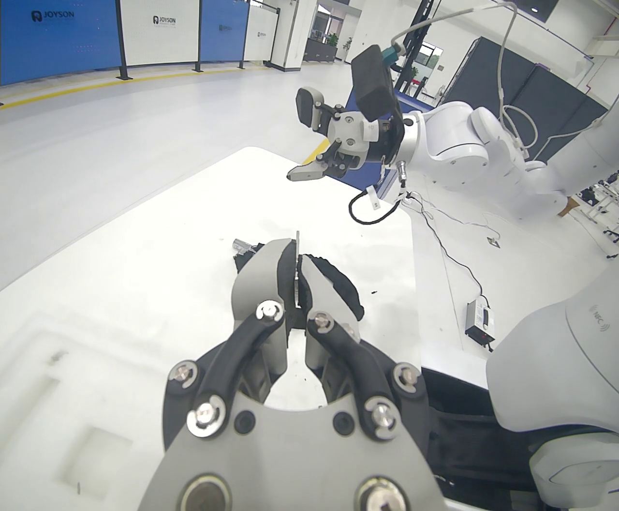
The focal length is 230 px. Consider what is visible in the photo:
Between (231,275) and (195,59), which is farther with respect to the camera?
(195,59)

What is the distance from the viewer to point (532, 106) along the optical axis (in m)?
2.695

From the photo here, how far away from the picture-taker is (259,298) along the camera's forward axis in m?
0.102

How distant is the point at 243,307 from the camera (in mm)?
102

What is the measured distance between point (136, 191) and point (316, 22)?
638.1cm

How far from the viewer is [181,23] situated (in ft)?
9.450

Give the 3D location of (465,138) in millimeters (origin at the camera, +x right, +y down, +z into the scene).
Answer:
(220, -157, 287)

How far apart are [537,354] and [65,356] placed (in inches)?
24.53

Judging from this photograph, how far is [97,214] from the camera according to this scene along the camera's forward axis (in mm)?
1155

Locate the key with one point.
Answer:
(297, 240)

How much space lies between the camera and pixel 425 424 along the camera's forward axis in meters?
0.061

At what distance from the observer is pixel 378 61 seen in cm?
21.3

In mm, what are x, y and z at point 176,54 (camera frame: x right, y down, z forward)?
(-1693, -2901, 3083)

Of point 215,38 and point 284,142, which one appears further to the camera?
point 215,38

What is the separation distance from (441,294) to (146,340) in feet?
5.648

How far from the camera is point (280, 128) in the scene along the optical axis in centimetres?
274.2

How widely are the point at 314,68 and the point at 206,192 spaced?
6.452m

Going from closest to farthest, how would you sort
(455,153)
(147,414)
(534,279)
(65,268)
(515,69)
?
(147,414) → (455,153) → (65,268) → (534,279) → (515,69)
